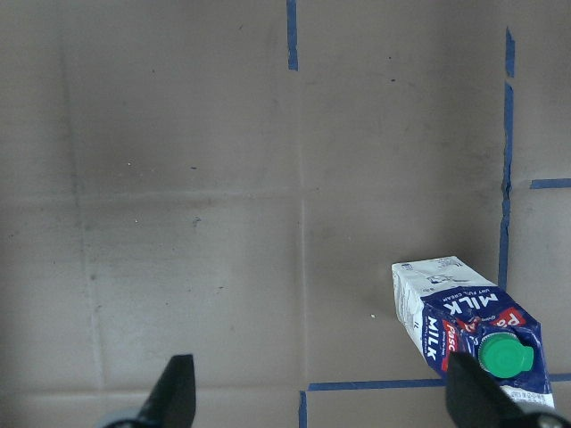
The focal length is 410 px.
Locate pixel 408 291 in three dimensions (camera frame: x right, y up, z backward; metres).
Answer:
(0.121, -0.075, -0.412)

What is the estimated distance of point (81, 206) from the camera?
46.6cm

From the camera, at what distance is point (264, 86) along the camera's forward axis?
447mm

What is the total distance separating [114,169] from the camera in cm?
46.0

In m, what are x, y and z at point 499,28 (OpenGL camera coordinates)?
(0.226, 0.198, -0.438)

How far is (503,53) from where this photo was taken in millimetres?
442

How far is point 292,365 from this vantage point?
1.624 feet

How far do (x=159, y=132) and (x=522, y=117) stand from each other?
39.8 centimetres

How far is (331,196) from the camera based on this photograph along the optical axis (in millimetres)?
465

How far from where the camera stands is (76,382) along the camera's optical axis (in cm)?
49.9

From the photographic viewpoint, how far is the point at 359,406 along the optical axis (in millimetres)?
503

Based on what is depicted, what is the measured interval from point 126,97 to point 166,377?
392 millimetres

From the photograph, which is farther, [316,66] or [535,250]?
[535,250]

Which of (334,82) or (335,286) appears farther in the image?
(335,286)

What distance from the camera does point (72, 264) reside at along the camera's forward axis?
0.476 m

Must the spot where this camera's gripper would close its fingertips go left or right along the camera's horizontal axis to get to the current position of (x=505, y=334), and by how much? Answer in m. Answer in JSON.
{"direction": "right", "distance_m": 0.146}

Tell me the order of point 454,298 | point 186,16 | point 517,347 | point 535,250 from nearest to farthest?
point 517,347 → point 454,298 → point 186,16 → point 535,250

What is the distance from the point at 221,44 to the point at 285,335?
335 millimetres

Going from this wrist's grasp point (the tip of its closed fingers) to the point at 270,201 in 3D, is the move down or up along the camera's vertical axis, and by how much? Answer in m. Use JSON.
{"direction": "up", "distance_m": 0.074}

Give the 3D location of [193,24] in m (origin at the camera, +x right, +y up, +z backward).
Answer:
(-0.099, 0.202, -0.438)

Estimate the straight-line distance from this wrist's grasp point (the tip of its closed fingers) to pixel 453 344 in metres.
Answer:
0.222

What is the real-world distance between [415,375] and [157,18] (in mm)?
499

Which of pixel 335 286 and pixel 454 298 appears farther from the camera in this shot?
pixel 335 286

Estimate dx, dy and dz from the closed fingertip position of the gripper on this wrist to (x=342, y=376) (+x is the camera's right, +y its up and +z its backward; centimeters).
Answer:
(5.4, -13.6, -33.7)

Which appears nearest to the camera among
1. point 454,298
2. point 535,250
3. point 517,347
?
point 517,347

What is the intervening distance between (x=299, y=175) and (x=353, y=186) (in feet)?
0.204

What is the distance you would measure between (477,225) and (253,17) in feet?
1.102
